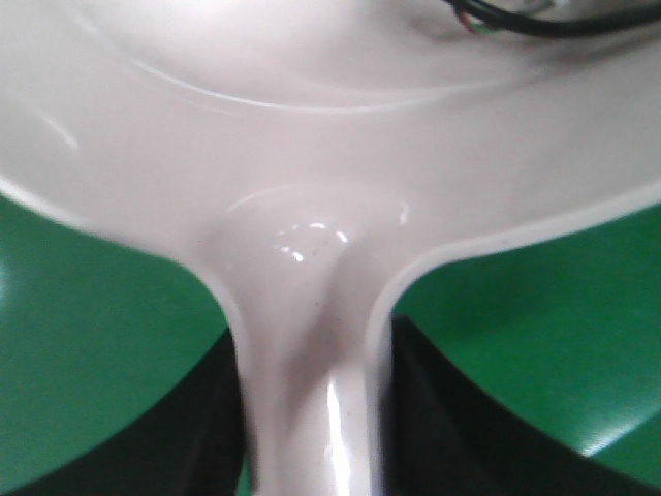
Of the point at (323, 299) and the point at (440, 402), the shallower in depth is the point at (440, 402).
The nearer to the camera, of the point at (482, 381) and the point at (194, 380), is the point at (194, 380).
Checking the point at (352, 137) against the point at (320, 276), the one with less depth is the point at (320, 276).
The image puts the point at (627, 121) at a depth of 12cm.
The straight-line distance between the point at (194, 380) and the point at (482, 381) is 14cm.
Taking depth into account, the point at (627, 121) and the point at (440, 402) are 9cm apart.
